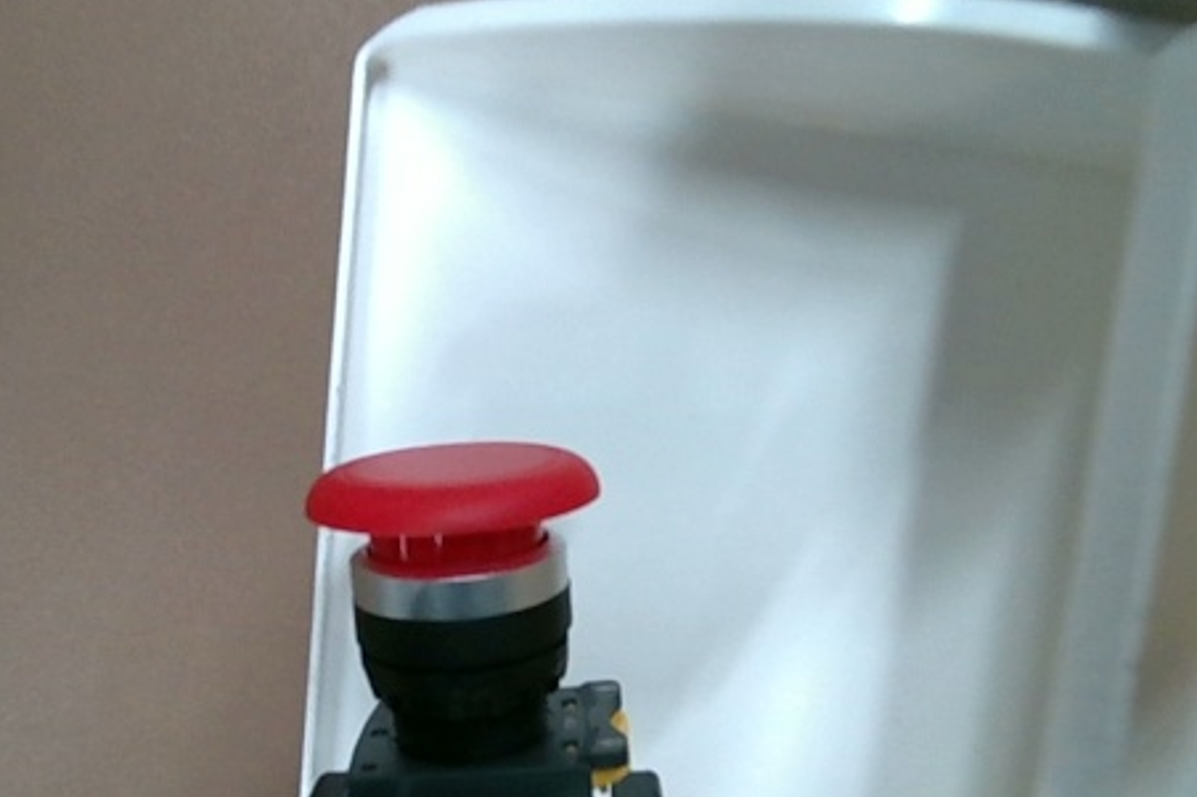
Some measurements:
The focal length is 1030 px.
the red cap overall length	3.7 cm
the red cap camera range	13.0 cm
